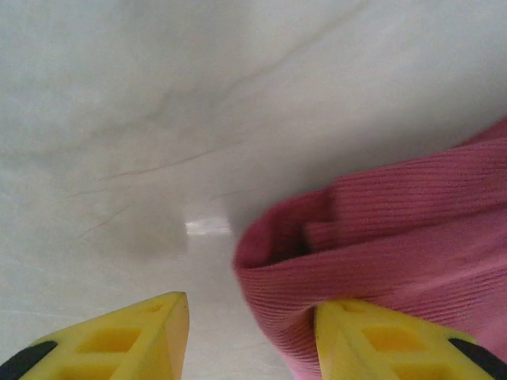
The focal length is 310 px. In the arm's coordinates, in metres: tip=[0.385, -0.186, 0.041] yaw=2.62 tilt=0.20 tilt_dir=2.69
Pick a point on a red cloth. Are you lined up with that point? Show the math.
Red cloth: pixel (407, 237)
Spot straight below the gripper: (251, 308)
Error right in the image ≈ 0.042 m
Error up in the image ≈ 0.024 m
Image right, in the arm's axes = (cos(yaw), sin(yaw)) = (cos(2.62), sin(2.62)) = (-0.867, 0.498)
Image up, in the arm's axes = (-sin(yaw), cos(yaw)) = (-0.498, -0.867)
Move = error right × image right + error up × image up = 0.042 × (-0.867, 0.498) + 0.024 × (-0.498, -0.867) = (-0.048, 0.000) m
Target = tip + move = (0.385, -0.186) + (-0.048, 0.000) = (0.337, -0.186) m
Distance to move = √((-0.048)² + 0.000²) = 0.048 m
Lined up (within 0.02 m)? 0.048 ≥ 0.02, so no
